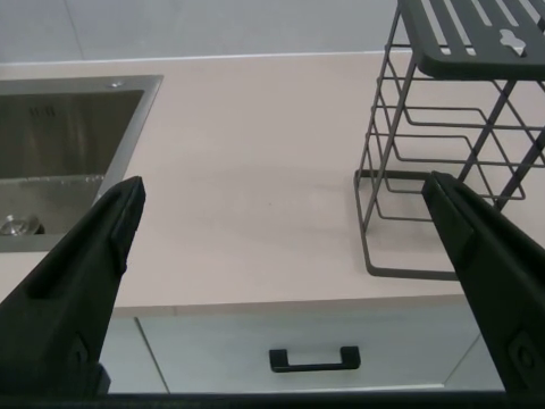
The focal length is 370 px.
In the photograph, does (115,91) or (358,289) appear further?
(115,91)

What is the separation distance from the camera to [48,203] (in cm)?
67.6

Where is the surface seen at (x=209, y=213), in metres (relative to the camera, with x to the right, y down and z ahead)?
(-0.070, 0.010, 0.401)

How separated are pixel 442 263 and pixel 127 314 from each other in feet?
0.959

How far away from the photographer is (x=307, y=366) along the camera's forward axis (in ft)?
1.420

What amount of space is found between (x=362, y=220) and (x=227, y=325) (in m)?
0.174

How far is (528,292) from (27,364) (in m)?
0.099

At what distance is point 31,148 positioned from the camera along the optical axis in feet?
2.252

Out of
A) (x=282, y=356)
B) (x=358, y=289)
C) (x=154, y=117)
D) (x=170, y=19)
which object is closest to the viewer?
(x=358, y=289)

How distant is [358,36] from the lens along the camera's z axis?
74.3cm

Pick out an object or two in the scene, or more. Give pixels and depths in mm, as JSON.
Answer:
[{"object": "black drawer handle", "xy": [315, 367], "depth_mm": 434}]

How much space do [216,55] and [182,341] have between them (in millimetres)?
579

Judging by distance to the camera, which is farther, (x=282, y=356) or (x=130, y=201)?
(x=282, y=356)

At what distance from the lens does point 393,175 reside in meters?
0.449

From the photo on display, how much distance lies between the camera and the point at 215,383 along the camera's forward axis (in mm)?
458

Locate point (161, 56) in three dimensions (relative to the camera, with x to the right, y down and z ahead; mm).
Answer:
(-227, -301, 745)

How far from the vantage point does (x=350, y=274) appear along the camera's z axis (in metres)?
0.345

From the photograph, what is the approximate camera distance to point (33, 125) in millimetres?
663
